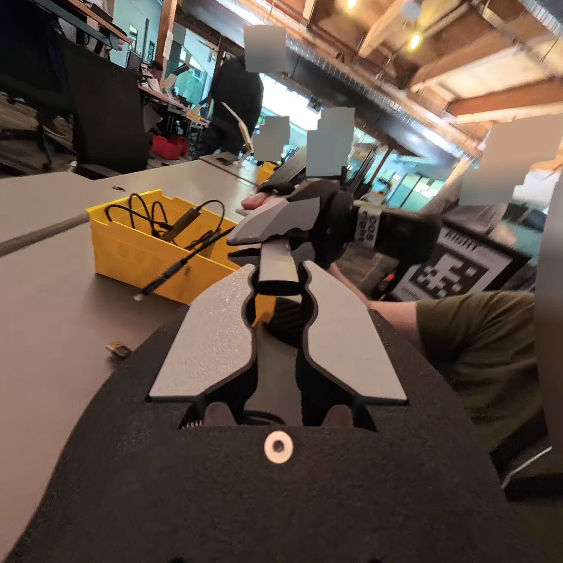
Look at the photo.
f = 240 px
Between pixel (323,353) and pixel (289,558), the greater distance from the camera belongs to pixel (323,353).
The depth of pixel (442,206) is 1.277 m.
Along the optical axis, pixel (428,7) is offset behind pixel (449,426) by 3.207 m.
